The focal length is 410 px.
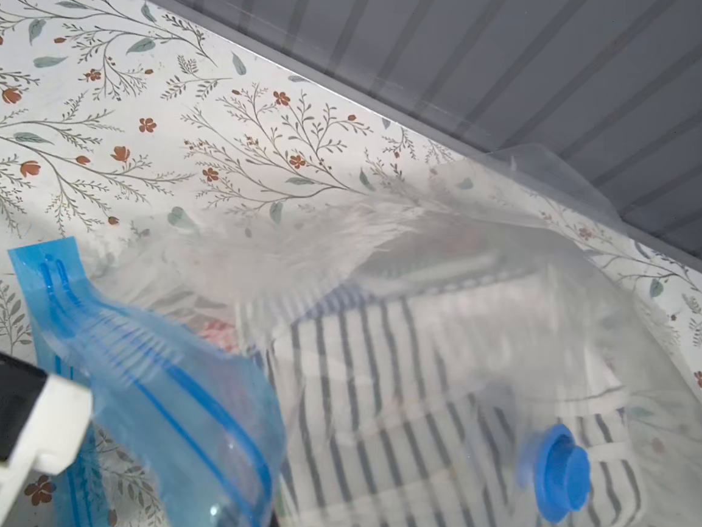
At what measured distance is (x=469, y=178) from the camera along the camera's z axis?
0.502 meters

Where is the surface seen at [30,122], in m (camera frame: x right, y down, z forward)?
(-0.271, -0.114, 0.305)

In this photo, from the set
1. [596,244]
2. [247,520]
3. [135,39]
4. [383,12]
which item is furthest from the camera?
[596,244]

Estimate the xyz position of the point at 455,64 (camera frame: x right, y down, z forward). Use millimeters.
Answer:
(101, -192, 483)

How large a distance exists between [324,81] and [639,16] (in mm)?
272

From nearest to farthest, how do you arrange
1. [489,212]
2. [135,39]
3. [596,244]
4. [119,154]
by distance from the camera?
[119,154], [135,39], [489,212], [596,244]

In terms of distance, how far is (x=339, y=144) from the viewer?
444mm

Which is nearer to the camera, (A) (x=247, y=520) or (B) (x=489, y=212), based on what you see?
(A) (x=247, y=520)

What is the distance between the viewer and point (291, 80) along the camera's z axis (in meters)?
0.454

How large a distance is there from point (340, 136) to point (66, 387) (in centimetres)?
37.8

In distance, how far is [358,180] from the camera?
0.434 metres

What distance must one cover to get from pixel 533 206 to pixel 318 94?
26.8 cm

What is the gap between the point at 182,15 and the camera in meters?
0.428

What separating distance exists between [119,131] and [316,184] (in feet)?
0.616

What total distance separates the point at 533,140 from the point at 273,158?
1.025 ft

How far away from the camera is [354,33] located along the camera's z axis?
0.470m

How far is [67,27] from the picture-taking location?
360 mm

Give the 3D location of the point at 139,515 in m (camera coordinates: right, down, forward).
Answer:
(-0.135, 0.152, 0.231)

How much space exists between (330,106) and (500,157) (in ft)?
0.700

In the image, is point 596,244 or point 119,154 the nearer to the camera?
point 119,154

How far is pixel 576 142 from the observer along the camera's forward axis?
1.761ft

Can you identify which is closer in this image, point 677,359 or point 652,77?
point 652,77

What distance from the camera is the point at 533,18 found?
1.451ft
